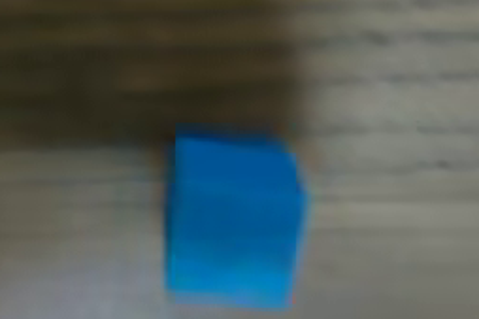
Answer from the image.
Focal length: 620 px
Q1. How wide do my fingers need to spread to hold the smooth blue cube near x=232, y=219?
1. 2.8cm
2. 1.6cm
3. 4.8cm
4. 0.9cm
A1. 1. 2.8cm

Q2. Estimate depth: the smooth blue cube near x=232, y=219.
1. 20.4cm
2. 33.4cm
3. 12.5cm
A2. 3. 12.5cm

